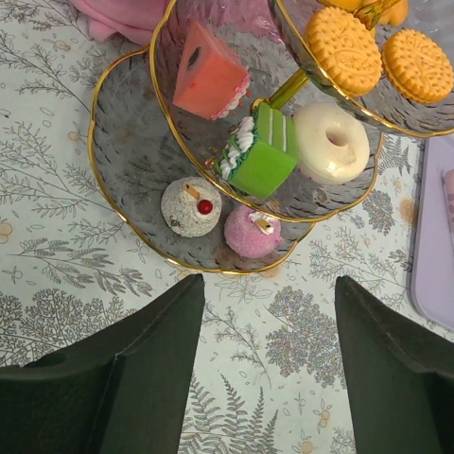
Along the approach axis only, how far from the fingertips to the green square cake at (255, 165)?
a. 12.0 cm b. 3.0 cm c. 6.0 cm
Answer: a.
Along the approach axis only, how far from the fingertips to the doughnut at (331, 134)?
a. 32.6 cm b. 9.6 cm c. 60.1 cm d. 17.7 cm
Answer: d.
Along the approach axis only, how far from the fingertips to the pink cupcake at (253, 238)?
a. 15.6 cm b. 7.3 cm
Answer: a.
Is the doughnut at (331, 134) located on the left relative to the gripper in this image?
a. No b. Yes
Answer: a.
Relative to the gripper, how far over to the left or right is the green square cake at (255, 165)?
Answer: 1.1 cm to the left
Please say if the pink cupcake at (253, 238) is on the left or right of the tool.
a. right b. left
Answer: b.
